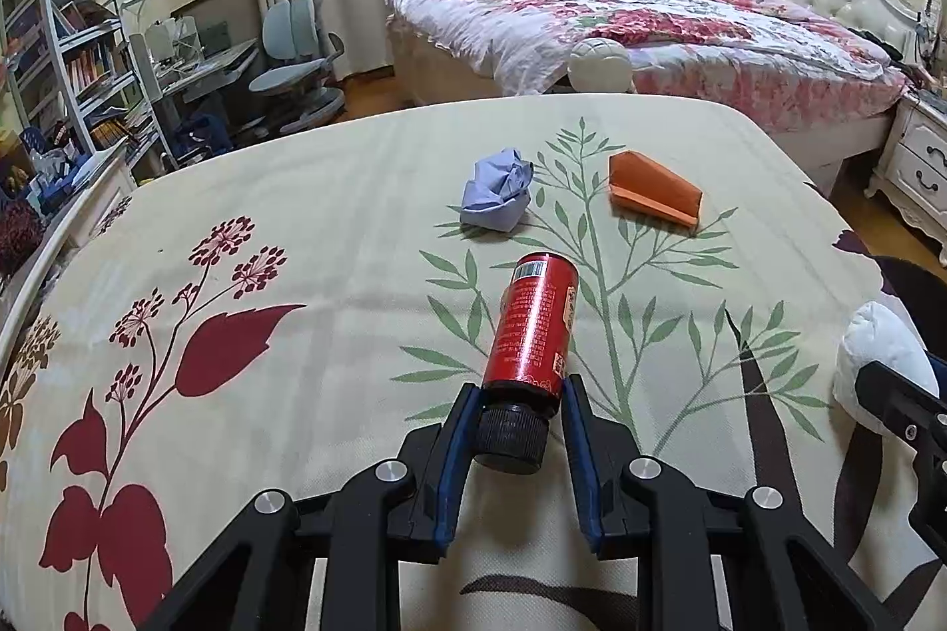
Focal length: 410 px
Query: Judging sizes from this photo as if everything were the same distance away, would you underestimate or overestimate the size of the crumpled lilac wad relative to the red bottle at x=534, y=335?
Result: underestimate
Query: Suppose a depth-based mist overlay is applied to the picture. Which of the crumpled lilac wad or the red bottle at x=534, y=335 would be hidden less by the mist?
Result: the red bottle
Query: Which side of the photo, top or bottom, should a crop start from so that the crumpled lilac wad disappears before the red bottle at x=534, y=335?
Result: top
